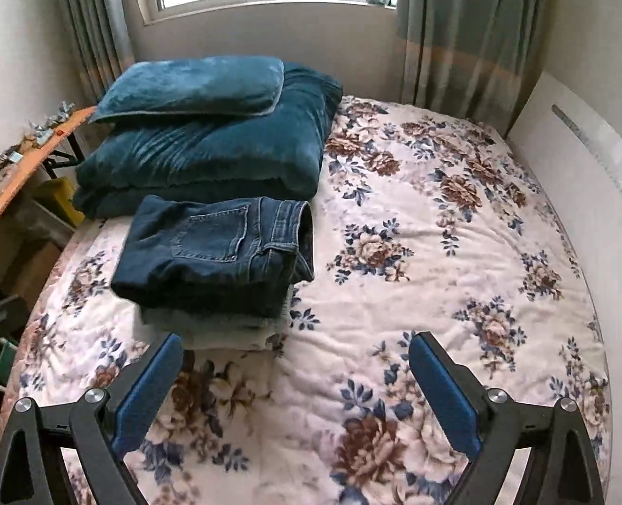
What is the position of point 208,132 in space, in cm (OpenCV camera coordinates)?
(-29.2, -34.3, 72.7)

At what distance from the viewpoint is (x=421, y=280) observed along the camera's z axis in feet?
2.16

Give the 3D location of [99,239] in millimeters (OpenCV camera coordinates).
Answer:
(-670, -36, 725)

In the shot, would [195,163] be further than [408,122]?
No

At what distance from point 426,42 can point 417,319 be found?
4.044 ft

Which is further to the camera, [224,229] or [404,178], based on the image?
[404,178]

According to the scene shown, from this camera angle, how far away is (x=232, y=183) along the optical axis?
0.73 m

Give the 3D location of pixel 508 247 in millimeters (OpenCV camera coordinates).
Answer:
(602, -10, 719)

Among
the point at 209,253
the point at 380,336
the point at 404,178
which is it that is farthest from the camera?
the point at 404,178

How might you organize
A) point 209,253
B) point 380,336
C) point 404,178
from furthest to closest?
point 404,178
point 380,336
point 209,253

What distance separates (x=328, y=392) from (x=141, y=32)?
192.9 cm

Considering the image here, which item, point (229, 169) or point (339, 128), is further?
point (339, 128)

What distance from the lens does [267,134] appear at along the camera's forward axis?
719 millimetres

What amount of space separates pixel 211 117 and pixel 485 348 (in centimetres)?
96.9

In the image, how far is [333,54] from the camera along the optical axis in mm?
1204

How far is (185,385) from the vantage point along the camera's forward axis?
500 millimetres

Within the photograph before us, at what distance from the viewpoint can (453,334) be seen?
57.8cm

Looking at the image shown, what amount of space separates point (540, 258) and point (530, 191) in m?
0.36

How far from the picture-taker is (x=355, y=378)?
53.3 cm

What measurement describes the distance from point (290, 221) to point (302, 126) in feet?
1.60

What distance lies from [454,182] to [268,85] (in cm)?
69.9

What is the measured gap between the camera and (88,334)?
0.54 metres

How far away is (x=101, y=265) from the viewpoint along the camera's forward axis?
666mm
